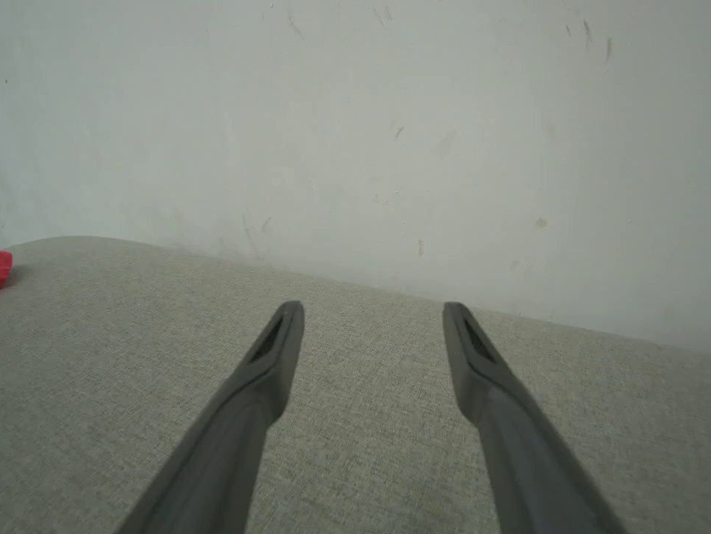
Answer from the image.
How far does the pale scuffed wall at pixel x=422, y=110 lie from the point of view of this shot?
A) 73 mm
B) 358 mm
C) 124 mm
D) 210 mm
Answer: B)
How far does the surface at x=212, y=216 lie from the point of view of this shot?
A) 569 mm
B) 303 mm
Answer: A)
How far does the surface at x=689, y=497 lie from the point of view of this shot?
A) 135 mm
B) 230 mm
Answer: A)
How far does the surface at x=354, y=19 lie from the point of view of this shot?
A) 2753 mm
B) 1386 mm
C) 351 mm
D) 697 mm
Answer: C)
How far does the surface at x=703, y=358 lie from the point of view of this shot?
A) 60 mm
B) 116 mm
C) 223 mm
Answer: C)
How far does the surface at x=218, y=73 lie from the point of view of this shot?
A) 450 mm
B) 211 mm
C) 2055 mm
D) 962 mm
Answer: A)
